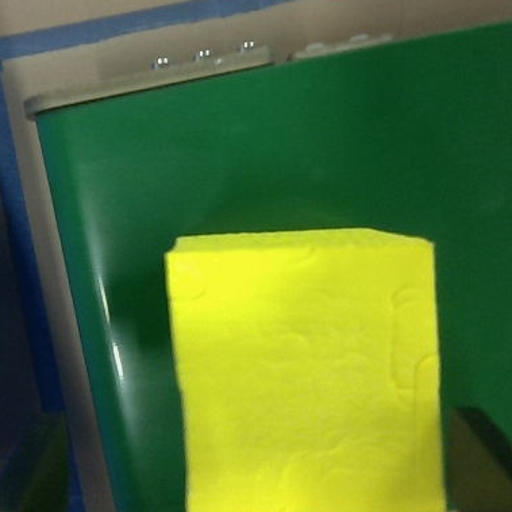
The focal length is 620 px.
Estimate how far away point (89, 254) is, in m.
0.196
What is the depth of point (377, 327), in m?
0.147
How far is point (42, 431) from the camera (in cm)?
12.9
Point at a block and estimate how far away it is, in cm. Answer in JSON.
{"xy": [308, 374], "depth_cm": 14.7}
